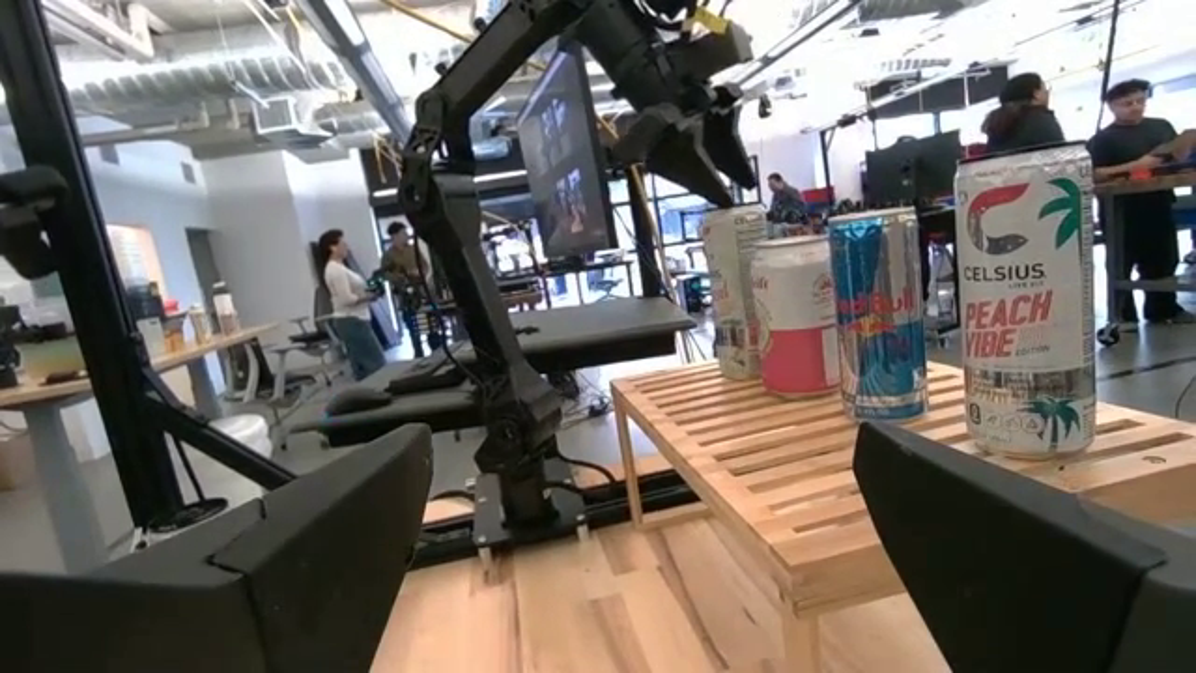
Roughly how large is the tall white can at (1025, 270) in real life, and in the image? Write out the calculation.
Real size ≈ 15.2 cm
Endpoints: (1023, 155), (1029, 457)
Size in the image = √((1029 − 1023)² + (457 − 155)²) = 302 px
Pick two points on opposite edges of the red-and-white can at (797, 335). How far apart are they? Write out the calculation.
Real size ≈ 12.0 cm
Endpoints: (788, 238), (803, 394)
Size in the image = √((803 − 788)² + (394 − 238)²) = 157 px
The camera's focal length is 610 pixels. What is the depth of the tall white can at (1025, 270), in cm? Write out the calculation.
Distance from the camera = focal length × real size ÷ size in the image = 610 × 15.2 ÷ 302 = 30.7 cm
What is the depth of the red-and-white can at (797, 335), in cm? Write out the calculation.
Distance from the camera = focal length × real size ÷ size in the image = 610 × 12.0 ÷ 157 = 46.6 cm
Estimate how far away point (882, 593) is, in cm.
26.5
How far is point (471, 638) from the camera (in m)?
0.515
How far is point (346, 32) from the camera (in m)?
3.278
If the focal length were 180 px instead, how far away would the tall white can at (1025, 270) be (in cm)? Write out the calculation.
Distance from the camera = focal length × real size ÷ size in the image = 180 × 15.2 ÷ 302 = 9.1 cm
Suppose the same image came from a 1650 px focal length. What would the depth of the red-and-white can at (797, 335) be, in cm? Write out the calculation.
Distance from the camera = focal length × real size ÷ size in the image = 1650 × 12.0 ÷ 157 = 126.1 cm
